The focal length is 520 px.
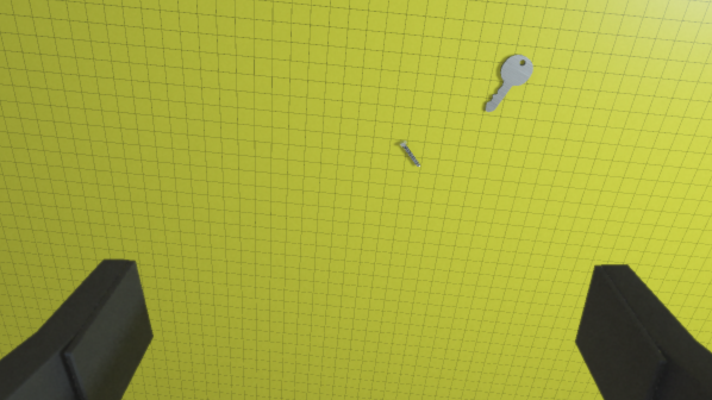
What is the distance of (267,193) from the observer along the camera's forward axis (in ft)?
1.267

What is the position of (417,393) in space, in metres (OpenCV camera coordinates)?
(0.056, 0.178, 0.481)

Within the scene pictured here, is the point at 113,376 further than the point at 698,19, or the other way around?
the point at 698,19

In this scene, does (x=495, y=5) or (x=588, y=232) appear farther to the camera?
(x=588, y=232)

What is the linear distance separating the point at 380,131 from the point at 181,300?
0.742 ft

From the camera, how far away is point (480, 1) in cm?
31.4

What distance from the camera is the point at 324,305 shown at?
0.436m

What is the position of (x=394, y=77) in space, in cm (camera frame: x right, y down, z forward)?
(2.5, -8.0, 34.0)

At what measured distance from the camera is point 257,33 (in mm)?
330

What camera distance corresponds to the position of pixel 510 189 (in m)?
0.375

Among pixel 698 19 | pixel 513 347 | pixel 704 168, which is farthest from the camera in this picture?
pixel 513 347

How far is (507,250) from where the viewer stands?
0.401 metres

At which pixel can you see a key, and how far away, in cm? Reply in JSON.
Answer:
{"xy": [511, 77], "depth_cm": 33.3}

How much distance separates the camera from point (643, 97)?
33.8 centimetres

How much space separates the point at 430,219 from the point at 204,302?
20.4 centimetres

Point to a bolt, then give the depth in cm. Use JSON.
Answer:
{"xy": [410, 152], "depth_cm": 36.1}

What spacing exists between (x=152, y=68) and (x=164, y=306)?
0.206m

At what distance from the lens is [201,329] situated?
455 millimetres

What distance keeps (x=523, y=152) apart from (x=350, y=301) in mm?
183
